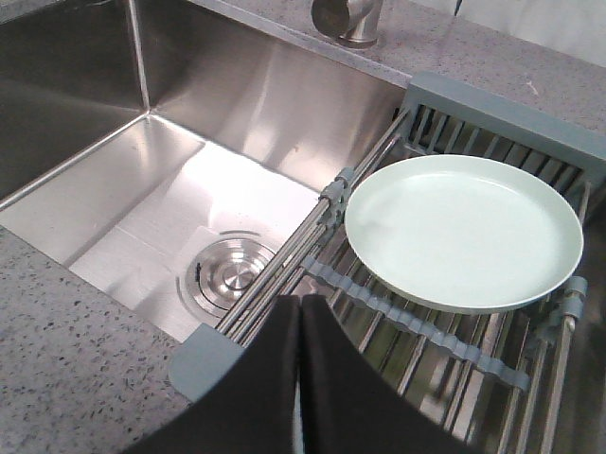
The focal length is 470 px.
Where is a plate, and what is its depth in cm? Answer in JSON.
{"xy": [463, 232], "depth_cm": 38.0}
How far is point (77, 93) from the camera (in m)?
0.572
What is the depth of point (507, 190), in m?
0.392
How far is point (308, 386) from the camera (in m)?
0.087
